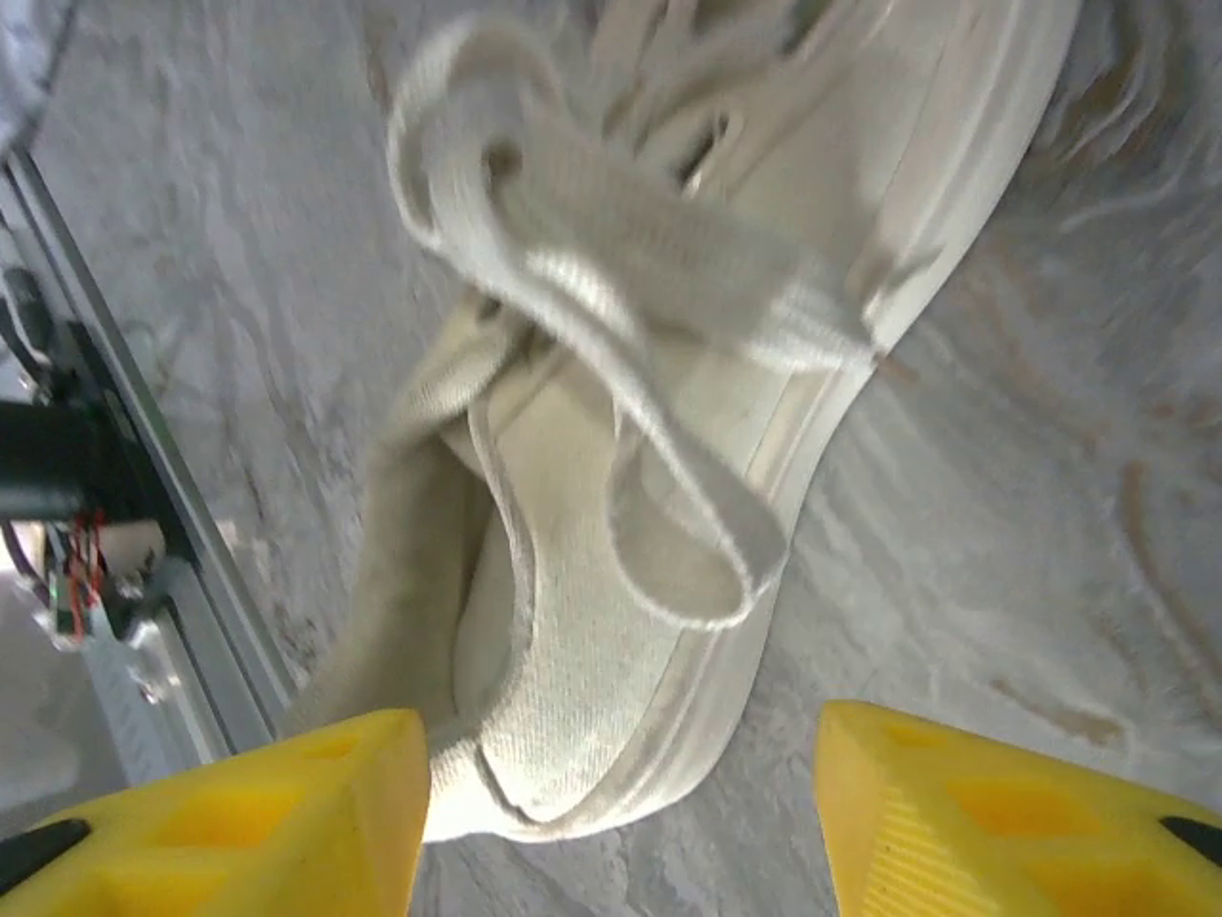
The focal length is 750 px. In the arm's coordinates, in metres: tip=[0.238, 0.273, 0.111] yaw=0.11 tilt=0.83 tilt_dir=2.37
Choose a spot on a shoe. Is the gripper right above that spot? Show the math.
Shoe: at (697, 209)
Spot straight below the gripper: (852, 667)
Error right in the image: about 0.003 m
Error up in the image: about 0.079 m
Image right, in the arm's axes = (cos(yaw), sin(yaw)) = (cos(0.11), sin(0.11)) = (0.994, 0.110)
Image up, in the arm's axes = (-sin(yaw), cos(yaw)) = (-0.110, 0.994)
Move = error right * image right + error up * image up = 0.003 * (0.994, 0.110) + 0.079 * (-0.110, 0.994) = (-0.006, 0.079) m
Goal = tip + move = (0.238, 0.273) + (-0.006, 0.079) = (0.232, 0.352) m
Distance to move = sqrt((-0.006)^2 + 0.079^2) = 0.079 m
Lined up (within 0.02 m)? 0.079 >= 0.02, so no
